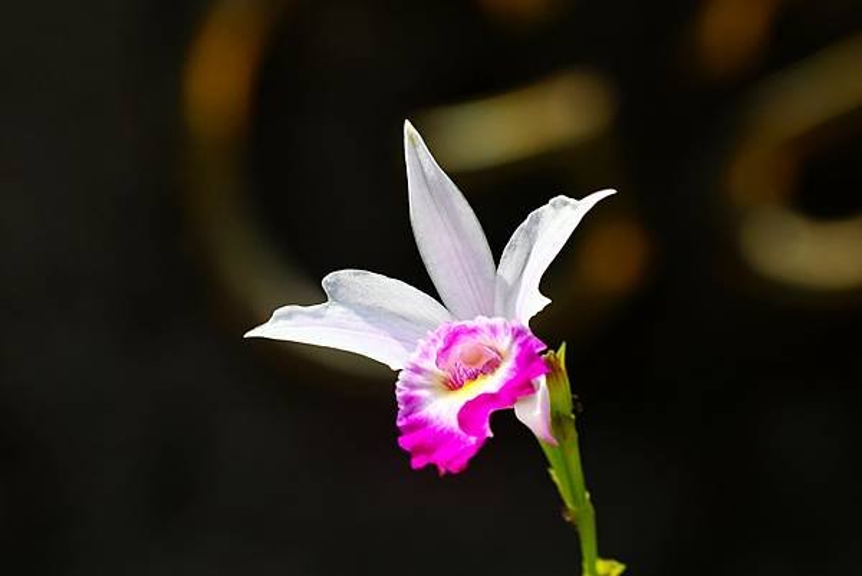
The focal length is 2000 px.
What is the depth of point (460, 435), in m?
0.329
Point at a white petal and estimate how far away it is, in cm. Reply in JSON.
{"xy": [361, 318], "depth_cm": 35.5}
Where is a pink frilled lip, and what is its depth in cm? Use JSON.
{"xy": [463, 388], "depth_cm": 35.3}
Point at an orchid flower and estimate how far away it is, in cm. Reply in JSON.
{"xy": [453, 332], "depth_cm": 35.1}
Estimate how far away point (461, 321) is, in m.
0.361
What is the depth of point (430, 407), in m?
0.345
